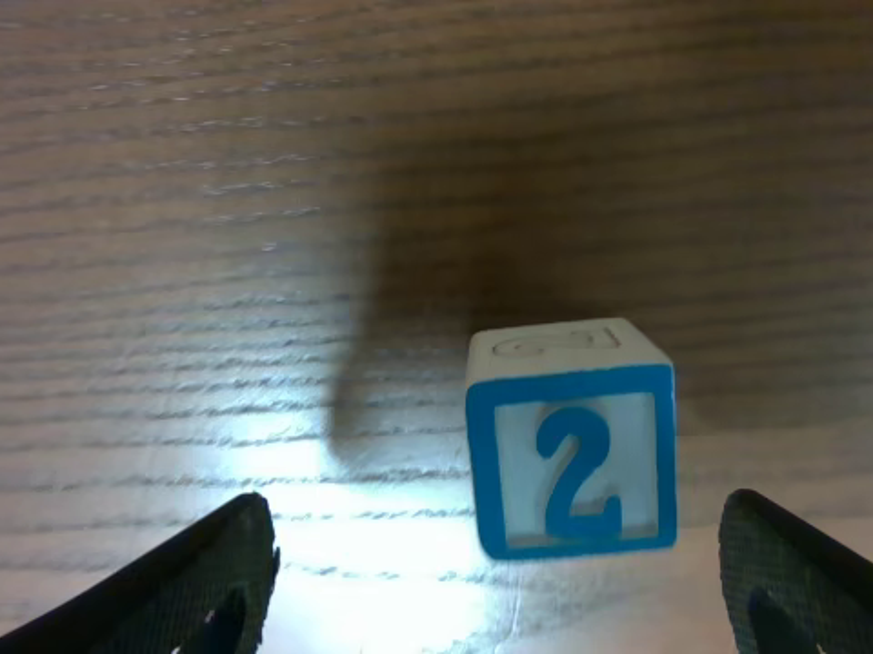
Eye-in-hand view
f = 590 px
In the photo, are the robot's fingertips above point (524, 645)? yes
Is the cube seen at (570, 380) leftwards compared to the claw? no
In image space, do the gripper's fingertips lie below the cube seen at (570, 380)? yes
